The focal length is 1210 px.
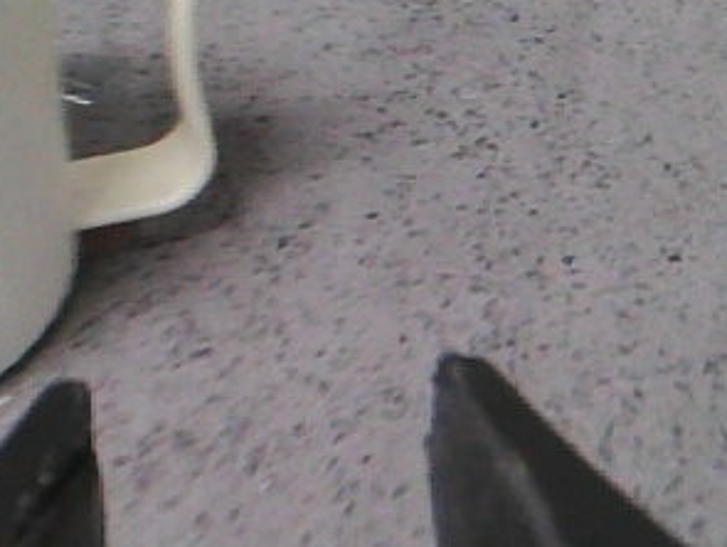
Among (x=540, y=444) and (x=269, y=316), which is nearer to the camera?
(x=540, y=444)

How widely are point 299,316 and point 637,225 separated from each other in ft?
0.242

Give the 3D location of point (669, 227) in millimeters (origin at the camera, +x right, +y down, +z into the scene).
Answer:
(62, -10, 257)

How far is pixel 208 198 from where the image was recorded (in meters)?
0.258

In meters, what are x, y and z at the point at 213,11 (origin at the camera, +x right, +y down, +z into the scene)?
(-0.038, -0.067, 0.303)

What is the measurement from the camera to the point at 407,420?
8.70 inches

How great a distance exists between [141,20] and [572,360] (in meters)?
0.140

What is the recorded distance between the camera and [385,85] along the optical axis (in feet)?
0.936

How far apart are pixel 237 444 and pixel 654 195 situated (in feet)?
0.350

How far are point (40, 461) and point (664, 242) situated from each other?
181 millimetres

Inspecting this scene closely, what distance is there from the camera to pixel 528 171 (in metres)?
0.267

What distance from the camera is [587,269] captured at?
0.814 ft

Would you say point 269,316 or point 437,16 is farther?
point 437,16

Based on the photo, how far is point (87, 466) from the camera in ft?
0.339

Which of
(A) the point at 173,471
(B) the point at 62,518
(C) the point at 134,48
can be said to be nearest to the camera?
(B) the point at 62,518

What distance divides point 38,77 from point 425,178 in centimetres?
9.9

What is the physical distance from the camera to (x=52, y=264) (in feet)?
0.727

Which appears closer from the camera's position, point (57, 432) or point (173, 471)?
point (57, 432)

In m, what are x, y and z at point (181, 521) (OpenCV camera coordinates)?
(-0.030, 0.041, 0.205)

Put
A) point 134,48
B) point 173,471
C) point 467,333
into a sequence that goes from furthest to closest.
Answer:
point 134,48 → point 467,333 → point 173,471

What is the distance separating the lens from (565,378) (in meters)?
0.229

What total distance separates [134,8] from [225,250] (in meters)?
0.089

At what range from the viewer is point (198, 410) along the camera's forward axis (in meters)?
0.221
